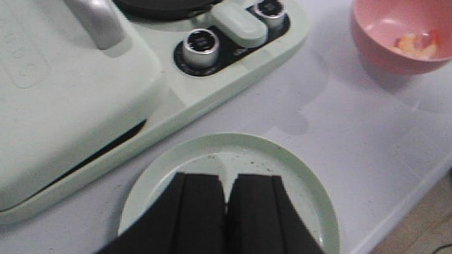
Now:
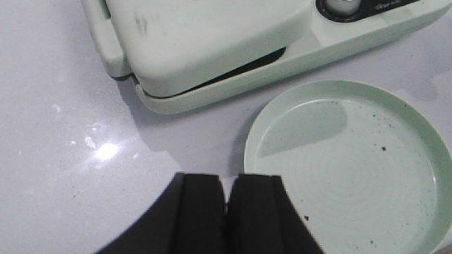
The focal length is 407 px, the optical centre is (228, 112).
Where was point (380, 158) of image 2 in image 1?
hidden
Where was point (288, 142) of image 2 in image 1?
hidden
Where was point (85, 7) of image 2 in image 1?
out of view
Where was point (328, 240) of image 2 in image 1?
out of view
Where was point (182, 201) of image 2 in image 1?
on the gripper
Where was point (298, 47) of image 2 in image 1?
[160, 114]
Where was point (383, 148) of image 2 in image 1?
hidden
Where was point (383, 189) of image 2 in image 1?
hidden
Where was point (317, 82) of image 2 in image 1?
[189, 141]
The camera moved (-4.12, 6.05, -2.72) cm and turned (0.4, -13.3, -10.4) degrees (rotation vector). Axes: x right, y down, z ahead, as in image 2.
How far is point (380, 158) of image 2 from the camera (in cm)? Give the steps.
Match in image 1: hidden, so can't triangulate
Depth by eye: about 38.5 cm
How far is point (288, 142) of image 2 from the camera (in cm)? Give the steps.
Match in image 1: hidden, so can't triangulate
Depth by eye: about 39.3 cm
